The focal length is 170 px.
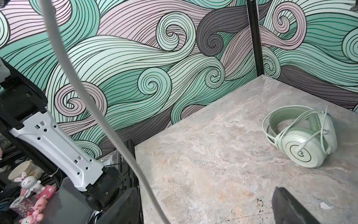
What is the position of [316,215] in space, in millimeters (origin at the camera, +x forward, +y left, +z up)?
(356, -300, -212)

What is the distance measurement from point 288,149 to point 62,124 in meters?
0.801

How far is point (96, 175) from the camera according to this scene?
0.497m

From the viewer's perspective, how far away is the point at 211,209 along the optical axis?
469 millimetres

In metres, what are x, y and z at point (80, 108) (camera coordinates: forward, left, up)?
(0.745, 0.374, 0.018)

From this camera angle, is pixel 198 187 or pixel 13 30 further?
pixel 13 30

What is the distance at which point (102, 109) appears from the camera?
773 millimetres

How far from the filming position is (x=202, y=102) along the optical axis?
2.910 feet

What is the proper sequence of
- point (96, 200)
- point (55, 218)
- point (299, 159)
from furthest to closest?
1. point (55, 218)
2. point (96, 200)
3. point (299, 159)

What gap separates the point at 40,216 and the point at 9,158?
0.662 m

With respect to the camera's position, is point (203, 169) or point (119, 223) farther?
point (203, 169)

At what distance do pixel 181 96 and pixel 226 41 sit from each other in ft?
1.070

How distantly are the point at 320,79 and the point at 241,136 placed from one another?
14.41 inches

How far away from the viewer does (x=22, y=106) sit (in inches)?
16.25

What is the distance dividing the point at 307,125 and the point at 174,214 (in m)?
0.443

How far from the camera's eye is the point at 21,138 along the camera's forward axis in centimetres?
41.9

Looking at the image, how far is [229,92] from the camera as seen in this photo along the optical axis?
91.1 centimetres

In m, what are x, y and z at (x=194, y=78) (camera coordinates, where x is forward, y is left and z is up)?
(0.824, -0.080, 0.150)

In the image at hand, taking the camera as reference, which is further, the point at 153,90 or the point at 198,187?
the point at 153,90

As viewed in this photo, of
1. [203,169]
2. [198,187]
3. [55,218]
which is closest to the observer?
[198,187]

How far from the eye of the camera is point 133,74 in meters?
0.746

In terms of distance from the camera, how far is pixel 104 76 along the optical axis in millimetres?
720

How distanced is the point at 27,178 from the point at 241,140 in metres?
0.803
